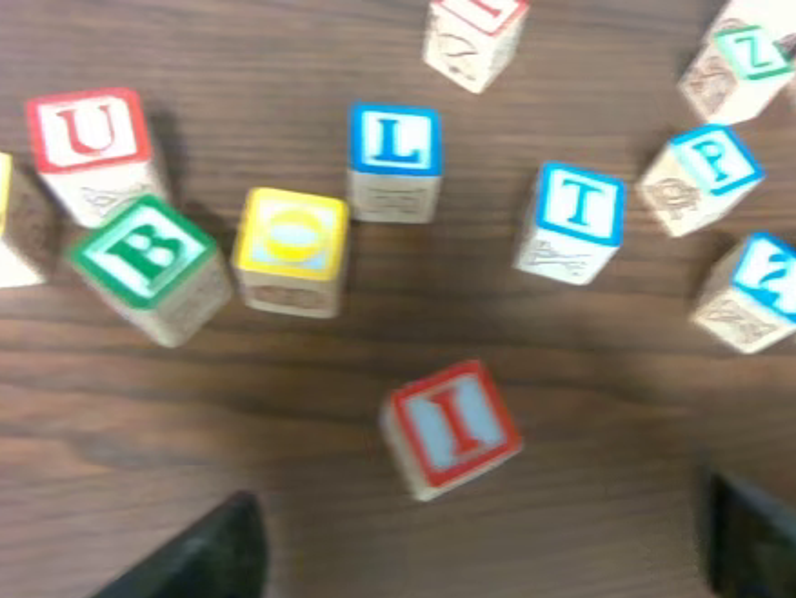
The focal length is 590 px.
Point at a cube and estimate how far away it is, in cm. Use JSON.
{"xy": [447, 428], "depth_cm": 16.9}
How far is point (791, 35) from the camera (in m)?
0.281
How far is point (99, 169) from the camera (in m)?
0.181
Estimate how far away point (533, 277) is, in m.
0.231
